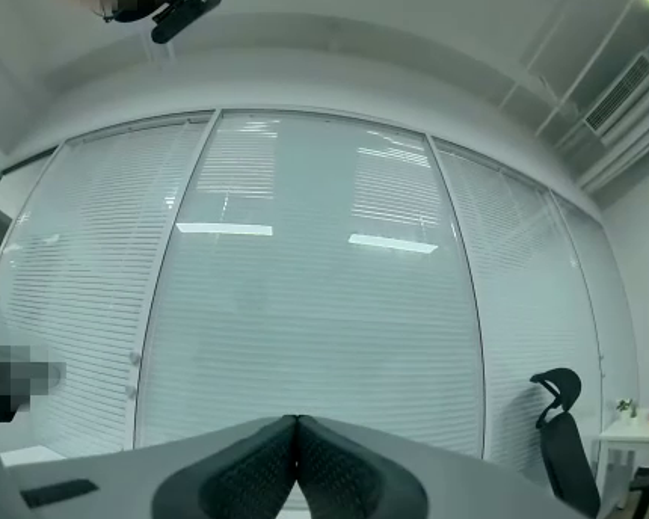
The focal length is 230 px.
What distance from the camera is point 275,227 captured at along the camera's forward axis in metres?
0.749

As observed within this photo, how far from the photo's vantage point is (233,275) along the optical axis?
652 mm

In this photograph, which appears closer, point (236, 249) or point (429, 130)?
point (236, 249)

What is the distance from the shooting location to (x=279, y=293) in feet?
2.127

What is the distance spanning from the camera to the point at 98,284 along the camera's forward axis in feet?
1.835

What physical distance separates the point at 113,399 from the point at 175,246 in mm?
512

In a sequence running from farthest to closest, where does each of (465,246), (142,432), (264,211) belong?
(465,246) → (264,211) → (142,432)

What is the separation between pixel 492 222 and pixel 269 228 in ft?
3.217

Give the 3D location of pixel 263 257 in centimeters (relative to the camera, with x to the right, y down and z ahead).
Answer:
(-18.8, -1.0, 69.4)

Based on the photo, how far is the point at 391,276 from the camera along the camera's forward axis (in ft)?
2.393

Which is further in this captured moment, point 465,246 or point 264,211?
point 465,246

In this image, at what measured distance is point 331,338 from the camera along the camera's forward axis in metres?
0.611

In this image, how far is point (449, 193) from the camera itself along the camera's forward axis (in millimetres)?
964

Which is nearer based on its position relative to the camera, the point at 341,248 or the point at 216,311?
the point at 216,311

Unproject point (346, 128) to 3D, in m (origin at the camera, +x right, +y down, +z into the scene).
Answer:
(0.110, -0.633, 1.064)

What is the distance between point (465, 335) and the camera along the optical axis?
26.73 inches

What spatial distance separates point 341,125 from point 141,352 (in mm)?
1229

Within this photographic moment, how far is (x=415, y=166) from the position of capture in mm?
1010

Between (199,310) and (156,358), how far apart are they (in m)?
0.192

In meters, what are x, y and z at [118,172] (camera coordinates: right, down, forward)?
(-0.894, -0.430, 0.785)

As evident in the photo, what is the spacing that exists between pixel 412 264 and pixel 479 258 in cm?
32.5

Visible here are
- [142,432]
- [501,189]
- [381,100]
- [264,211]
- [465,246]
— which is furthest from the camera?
[381,100]

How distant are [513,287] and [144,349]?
4.435 ft
